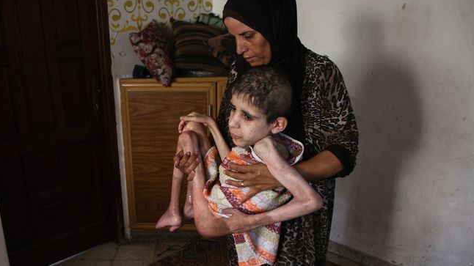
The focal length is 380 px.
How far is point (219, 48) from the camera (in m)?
2.434
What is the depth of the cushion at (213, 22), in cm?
274.4
